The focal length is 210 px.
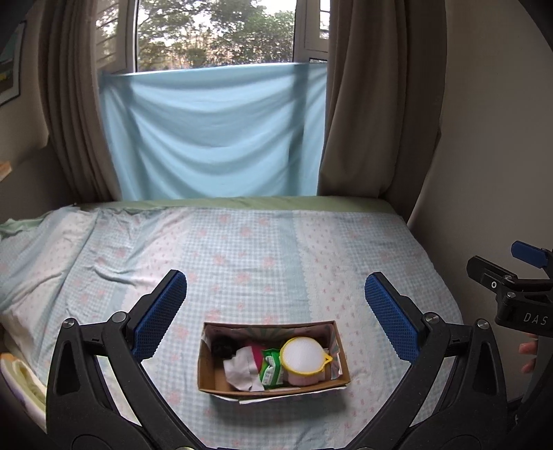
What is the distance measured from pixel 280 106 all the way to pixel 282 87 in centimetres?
10.4

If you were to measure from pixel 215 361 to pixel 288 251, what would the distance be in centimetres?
45.0

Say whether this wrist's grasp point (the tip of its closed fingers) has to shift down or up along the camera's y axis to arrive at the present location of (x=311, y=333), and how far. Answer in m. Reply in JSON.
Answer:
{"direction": "down", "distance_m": 0.275}

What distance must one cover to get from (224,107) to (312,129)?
465 mm

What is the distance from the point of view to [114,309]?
0.49 meters

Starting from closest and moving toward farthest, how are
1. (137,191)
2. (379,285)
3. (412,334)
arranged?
(412,334)
(379,285)
(137,191)

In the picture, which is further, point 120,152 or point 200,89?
point 120,152

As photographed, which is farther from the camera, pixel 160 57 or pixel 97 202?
pixel 97 202

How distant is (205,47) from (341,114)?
0.73 m

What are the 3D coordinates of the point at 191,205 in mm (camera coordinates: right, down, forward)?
(-396, -31, 933)

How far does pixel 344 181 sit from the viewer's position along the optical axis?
1007 mm

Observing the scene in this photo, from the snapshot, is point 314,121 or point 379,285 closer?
point 379,285

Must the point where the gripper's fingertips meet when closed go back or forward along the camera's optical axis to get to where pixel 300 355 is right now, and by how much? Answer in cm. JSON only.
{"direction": "forward", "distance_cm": 27.2}

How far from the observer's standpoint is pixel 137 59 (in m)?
0.73

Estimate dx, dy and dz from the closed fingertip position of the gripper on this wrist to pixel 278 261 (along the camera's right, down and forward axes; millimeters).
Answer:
(5, 134, 589)

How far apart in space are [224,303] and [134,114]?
1061 millimetres

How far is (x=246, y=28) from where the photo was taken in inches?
28.89

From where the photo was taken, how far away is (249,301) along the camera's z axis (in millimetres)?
595

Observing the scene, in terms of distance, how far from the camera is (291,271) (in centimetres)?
68.8

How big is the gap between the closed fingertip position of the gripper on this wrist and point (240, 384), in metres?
0.44

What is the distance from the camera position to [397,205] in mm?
1047

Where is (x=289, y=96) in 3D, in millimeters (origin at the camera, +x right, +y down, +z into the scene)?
(63, -565, 941)

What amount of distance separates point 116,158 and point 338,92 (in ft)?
4.23

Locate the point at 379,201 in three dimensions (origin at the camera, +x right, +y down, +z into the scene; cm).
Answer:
(53.5, -5.1, 102.8)

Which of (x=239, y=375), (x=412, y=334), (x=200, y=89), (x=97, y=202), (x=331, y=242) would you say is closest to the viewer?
(x=412, y=334)

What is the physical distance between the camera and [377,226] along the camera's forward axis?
2.813ft

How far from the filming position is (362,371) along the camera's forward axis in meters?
0.41
